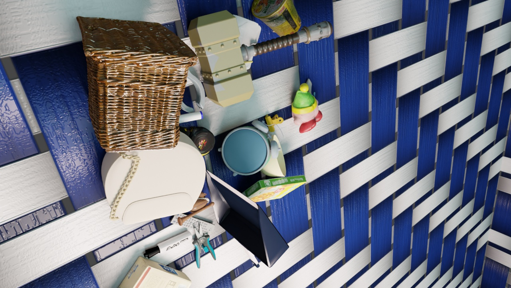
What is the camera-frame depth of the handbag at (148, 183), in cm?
78.9
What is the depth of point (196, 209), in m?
0.904
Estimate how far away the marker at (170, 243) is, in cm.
92.6
